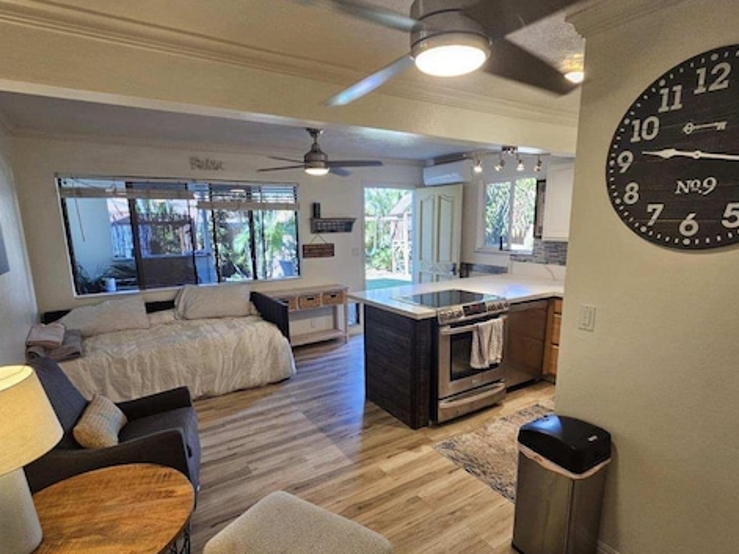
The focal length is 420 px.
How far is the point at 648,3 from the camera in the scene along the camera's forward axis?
1542 mm

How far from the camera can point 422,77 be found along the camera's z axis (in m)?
2.41

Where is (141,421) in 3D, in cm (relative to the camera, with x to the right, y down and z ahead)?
(-136, 88, 252)

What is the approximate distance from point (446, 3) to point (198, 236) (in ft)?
14.5

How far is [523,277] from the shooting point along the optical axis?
483cm

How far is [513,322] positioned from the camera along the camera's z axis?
365cm

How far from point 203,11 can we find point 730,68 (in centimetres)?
190

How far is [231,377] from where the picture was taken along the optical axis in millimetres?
3998

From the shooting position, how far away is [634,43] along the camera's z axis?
1.61 metres

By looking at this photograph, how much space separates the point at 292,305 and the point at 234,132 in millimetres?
2040

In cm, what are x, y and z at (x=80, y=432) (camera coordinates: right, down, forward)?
(-136, 74, 200)

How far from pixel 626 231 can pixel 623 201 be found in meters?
0.12

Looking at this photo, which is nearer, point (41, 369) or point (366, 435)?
point (41, 369)

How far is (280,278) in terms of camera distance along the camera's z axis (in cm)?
544

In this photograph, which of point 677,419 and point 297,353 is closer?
point 677,419

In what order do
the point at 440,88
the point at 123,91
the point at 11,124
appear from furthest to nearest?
1. the point at 11,124
2. the point at 440,88
3. the point at 123,91

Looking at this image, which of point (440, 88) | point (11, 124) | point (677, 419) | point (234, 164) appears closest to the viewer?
point (677, 419)

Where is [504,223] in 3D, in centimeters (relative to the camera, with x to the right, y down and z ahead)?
(170, -65, 518)

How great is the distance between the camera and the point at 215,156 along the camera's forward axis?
4.90 meters

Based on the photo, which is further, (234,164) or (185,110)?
(234,164)

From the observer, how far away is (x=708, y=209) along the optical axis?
143cm

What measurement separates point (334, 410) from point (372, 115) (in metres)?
2.39

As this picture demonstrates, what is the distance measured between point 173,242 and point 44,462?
11.0 ft
